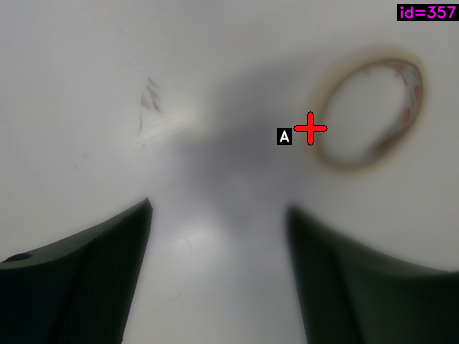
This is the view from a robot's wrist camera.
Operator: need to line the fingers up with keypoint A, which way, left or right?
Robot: right
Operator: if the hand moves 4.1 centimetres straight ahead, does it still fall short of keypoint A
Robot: yes
